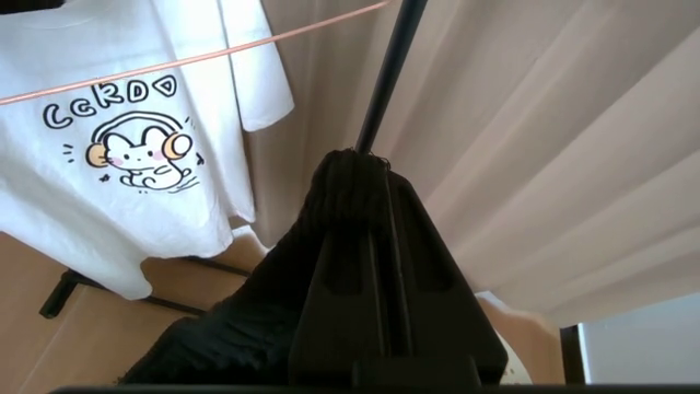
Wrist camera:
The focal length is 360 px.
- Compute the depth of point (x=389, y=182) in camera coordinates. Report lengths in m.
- Estimated at 0.107 m.
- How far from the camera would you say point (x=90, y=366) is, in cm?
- Approximately 100.5 cm.
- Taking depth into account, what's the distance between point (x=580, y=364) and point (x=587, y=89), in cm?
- Roughly 110.7 cm in a straight line.
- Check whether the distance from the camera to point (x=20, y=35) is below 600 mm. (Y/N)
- Y
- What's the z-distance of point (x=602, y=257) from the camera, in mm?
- About 917 mm.
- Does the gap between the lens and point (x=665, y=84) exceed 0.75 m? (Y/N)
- N
